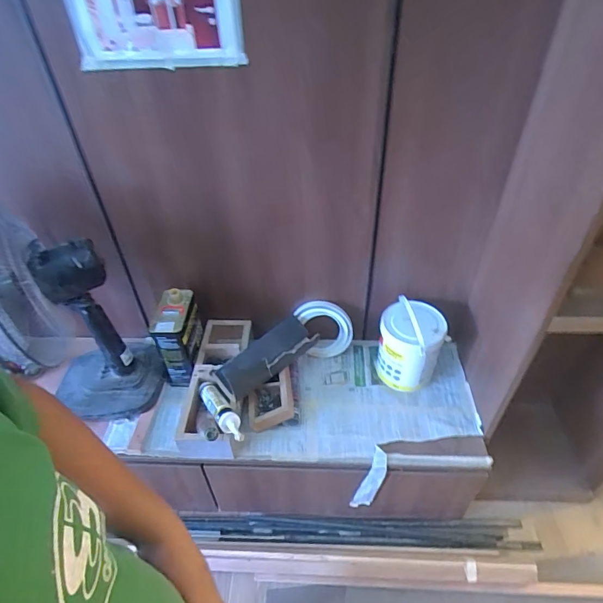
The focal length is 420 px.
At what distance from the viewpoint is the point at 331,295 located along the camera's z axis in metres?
1.455

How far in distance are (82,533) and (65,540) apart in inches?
0.64

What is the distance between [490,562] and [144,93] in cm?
154.7

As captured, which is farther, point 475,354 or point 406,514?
point 406,514

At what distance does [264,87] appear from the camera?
101.4 centimetres

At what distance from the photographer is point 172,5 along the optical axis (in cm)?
83.2

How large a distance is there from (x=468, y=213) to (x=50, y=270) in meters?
1.035

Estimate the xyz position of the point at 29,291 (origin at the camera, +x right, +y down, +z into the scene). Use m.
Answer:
(-0.625, -0.023, 0.974)

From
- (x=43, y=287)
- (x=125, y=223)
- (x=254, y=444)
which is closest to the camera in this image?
(x=43, y=287)

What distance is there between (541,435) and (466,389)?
1.314 ft

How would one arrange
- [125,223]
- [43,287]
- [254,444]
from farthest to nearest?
[125,223] → [254,444] → [43,287]

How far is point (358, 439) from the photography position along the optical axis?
43.97 inches

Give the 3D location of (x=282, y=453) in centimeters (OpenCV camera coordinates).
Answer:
(-4.9, 39.4, 109.7)

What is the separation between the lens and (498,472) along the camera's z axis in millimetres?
1364

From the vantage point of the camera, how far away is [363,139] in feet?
3.894

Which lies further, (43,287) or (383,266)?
(383,266)

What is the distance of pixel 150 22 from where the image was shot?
2.799ft

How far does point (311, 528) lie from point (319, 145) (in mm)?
1164

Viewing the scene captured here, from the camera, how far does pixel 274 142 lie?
123.5 centimetres

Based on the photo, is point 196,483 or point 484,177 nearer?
point 484,177

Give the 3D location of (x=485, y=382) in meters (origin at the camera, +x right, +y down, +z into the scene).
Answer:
(0.510, 0.224, 1.172)

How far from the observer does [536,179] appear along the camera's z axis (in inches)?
34.62

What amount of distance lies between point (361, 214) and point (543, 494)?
1.033m
